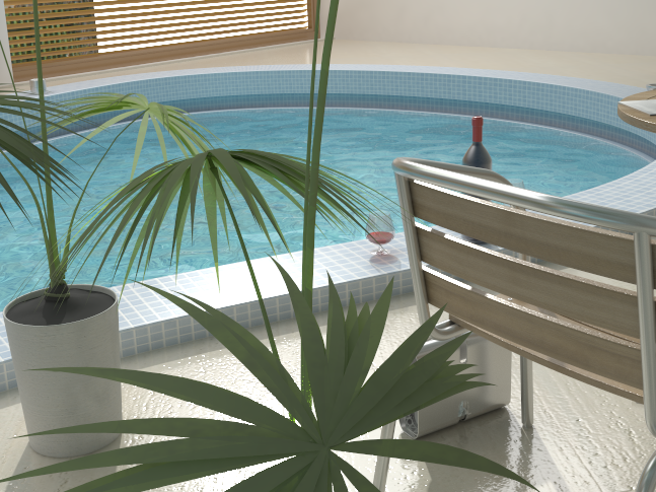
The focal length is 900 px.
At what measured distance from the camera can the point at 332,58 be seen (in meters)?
8.96

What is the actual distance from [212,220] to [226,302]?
1.34 m

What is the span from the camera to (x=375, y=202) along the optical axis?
4.85 m

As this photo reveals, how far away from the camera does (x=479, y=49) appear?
30.7 feet

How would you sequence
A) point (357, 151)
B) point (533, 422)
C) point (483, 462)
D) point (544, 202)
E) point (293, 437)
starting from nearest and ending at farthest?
point (293, 437) < point (483, 462) < point (544, 202) < point (533, 422) < point (357, 151)

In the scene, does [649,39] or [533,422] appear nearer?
[533,422]

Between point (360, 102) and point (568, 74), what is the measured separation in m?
1.76

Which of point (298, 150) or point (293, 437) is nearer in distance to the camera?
point (293, 437)

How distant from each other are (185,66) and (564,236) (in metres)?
7.74

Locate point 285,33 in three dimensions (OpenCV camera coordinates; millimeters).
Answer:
(-501, -2492, 10469)

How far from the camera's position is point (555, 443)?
79.5 inches

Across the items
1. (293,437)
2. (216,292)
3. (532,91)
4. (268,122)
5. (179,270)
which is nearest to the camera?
(293,437)

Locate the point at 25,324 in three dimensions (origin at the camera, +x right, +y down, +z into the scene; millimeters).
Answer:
(-651, 167, 1973)

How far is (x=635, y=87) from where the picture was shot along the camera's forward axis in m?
6.15

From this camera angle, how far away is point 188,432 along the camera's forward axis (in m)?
0.70

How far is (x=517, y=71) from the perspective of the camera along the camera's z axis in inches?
302

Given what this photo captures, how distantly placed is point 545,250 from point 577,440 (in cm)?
80

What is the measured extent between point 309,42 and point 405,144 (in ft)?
15.2

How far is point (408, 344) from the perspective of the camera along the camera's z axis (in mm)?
786

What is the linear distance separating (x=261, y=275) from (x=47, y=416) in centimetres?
99

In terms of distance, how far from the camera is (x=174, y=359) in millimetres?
2507

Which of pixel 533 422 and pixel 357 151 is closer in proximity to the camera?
pixel 533 422

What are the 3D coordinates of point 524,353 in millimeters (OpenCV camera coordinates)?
(362, 197, 1658)
